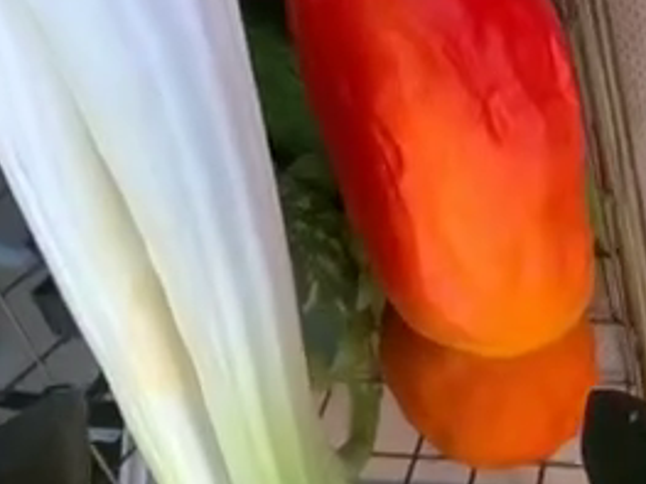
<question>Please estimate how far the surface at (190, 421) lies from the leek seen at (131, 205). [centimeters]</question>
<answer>Estimated: 4.0 cm.</answer>
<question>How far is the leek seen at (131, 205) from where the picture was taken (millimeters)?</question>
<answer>The camera is 115 mm from the leek seen at (131, 205).</answer>
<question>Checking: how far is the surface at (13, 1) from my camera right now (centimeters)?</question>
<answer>About 10.1 cm from the camera.</answer>
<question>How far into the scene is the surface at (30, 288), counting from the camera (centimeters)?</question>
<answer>The surface at (30, 288) sits about 40.0 cm away.</answer>
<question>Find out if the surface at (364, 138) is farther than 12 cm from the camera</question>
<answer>Yes.</answer>
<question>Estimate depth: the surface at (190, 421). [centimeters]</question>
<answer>Its depth is about 13.2 cm.</answer>
